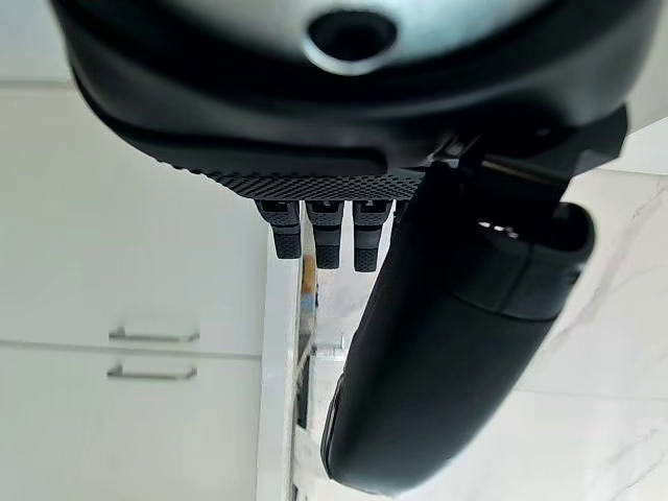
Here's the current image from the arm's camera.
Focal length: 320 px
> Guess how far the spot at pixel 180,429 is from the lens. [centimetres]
52.7 cm.
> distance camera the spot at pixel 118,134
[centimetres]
6.3 cm.
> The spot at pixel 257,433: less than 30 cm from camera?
No.
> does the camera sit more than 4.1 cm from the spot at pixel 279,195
Yes.
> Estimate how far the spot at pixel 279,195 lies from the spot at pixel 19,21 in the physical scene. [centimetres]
47.8 cm.
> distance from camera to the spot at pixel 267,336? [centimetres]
49.9 cm.
